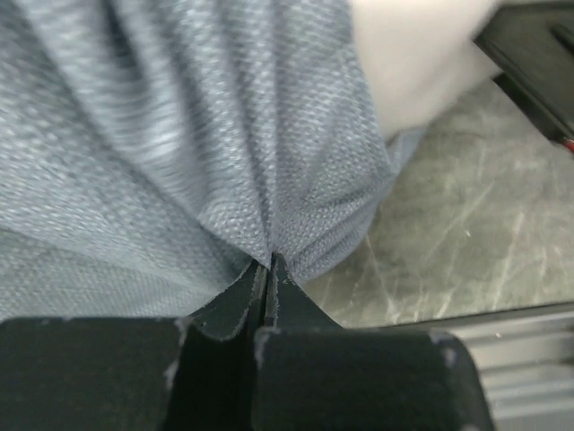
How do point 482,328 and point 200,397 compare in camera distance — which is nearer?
point 200,397

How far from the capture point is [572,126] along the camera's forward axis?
15.1cm

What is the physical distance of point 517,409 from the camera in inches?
12.69

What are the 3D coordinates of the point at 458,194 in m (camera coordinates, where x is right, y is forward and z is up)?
(0.156, 0.315, 0.021)

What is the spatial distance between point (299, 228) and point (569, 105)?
13.2 centimetres

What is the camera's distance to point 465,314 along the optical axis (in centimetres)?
31.9

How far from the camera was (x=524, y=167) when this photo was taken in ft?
1.042

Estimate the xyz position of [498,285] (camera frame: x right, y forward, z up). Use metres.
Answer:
(0.195, 0.320, -0.062)

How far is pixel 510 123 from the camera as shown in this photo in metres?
0.316

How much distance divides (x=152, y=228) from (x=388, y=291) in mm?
241

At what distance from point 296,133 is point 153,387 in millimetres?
117

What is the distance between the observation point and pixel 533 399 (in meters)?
0.323

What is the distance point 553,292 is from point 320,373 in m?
0.386

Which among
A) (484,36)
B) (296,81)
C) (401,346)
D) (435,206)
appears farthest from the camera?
(435,206)

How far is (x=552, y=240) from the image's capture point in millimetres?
322

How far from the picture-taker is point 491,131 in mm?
315

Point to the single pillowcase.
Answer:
[170,135]

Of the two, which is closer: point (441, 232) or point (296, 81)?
point (296, 81)
